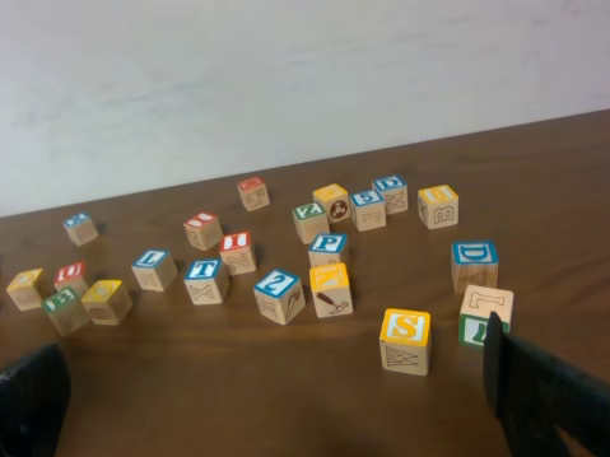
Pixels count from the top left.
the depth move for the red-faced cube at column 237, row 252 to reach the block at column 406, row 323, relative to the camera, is closer
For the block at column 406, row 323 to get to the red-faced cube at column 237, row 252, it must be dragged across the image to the left.
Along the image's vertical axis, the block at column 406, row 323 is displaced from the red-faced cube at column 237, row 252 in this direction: down.
